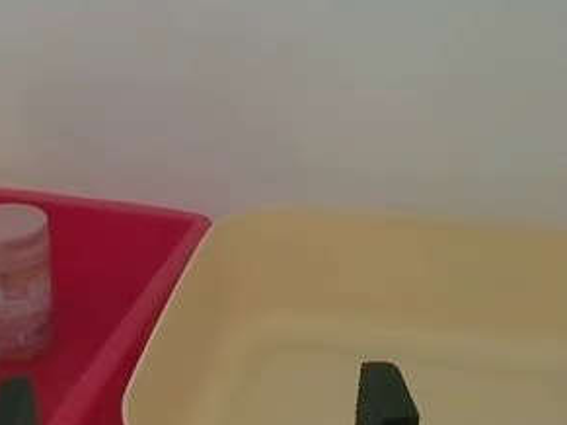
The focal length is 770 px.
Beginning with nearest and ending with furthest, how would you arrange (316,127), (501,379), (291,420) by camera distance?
(291,420) < (501,379) < (316,127)

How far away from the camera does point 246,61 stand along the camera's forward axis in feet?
1.567

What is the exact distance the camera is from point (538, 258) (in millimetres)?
449

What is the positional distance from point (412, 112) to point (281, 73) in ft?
0.267

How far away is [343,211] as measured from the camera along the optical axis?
45.9 cm

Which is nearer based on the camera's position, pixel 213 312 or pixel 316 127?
pixel 213 312

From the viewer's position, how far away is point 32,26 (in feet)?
1.602

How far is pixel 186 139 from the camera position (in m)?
0.504

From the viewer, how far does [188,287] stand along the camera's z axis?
0.368 meters

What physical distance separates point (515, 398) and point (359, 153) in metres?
0.168

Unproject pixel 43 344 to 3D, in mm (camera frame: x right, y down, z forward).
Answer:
(-136, 75, 422)

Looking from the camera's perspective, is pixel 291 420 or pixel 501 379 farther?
pixel 501 379

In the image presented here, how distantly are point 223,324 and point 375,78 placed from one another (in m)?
0.171

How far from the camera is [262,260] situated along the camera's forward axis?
46.2 centimetres

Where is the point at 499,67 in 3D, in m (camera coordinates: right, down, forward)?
(0.120, -0.082, 0.456)

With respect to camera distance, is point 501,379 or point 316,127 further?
point 316,127

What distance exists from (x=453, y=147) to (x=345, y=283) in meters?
0.104

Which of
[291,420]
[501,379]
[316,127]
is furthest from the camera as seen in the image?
[316,127]

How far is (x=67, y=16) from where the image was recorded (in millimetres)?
482

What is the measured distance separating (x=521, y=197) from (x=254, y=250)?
0.163 metres

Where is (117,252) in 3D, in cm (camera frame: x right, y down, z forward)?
(-10.2, 2.5, 46.5)

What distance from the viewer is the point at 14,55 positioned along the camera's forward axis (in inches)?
19.62

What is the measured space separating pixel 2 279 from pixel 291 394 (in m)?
0.166
